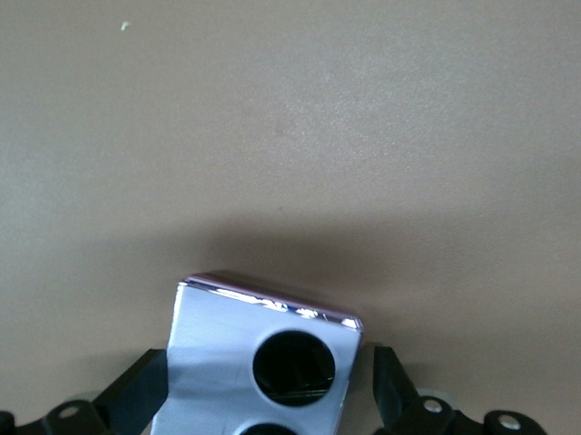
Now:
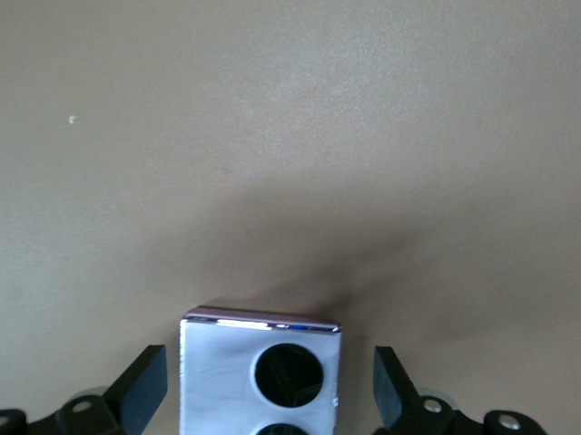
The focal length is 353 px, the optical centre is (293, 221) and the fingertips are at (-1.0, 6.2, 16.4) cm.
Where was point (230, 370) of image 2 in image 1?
[225, 350]
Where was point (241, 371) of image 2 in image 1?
[238, 353]
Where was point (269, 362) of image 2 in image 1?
[271, 352]
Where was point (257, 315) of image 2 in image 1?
[265, 292]
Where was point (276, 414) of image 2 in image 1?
[270, 412]
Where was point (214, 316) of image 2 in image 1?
[216, 285]
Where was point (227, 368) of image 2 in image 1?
[223, 348]
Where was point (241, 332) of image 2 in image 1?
[244, 307]
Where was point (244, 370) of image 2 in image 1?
[242, 353]
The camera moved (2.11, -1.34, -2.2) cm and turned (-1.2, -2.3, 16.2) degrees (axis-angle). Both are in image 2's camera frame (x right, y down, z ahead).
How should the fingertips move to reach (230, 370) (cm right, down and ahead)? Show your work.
Same point in image 1: (225, 350)
Lens distortion: small
Corrected for the turn = (225, 350) rotated by (1.2, 2.3, -16.2) degrees = (277, 353)
Disparity in x = 277 − 230 = 47 px
Pixels from centre = 277 − 293 = -16 px
Depth = (focal length × move right − pixels from centre × move ahead) / disparity = (353 × 2.11 − (-16) × (-2.2)) / 47 = (744.83 − 35.2) / 47 = 709.63 / 47 = 15.1 cm
Right of the camera = (x − centre x) × depth / focal length = (230 − 293) × 15.1 / 353 = -2.7 cm
Down from the camera = (y − centre y) × depth / focal length = (370 − 221) × 15.1 / 353 = 6.4 cm
From the fingertips = (right, down, depth) − fingertips = (-2.7, 6.4, 15.1) − (-1.0, 6.2, 16.4) = (-1.7, 0.2, -1.3) cm
If I closed now, would that point be between the fingertips? yes
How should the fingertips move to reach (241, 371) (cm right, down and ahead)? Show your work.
Same point in image 1: (238, 353)
Lens distortion: small
Corrected for the turn = (238, 353) rotated by (1.2, 2.3, -16.2) degrees = (290, 352)
Disparity in x = 290 − 241 = 49 px
Pixels from centre = 290 − 293 = -3 px
Depth = (focal length × move right − pixels from centre × move ahead) / disparity = (353 × 2.11 − (-3) × (-2.2)) / 49 = (744.83 − 6.6) / 49 = 738.23 / 49 = 15.1 cm
Right of the camera = (x − centre x) × depth / focal length = (241 − 293) × 15.1 / 353 = -2.2 cm
Down from the camera = (y − centre y) × depth / focal length = (371 − 221) × 15.1 / 353 = 6.4 cm
From the fingertips = (right, down, depth) − fingertips = (-2.2, 6.4, 15.1) − (-1.0, 6.2, 16.4) = (-1.2, 0.2, -1.3) cm
If I closed now, would that point be between the fingertips? yes
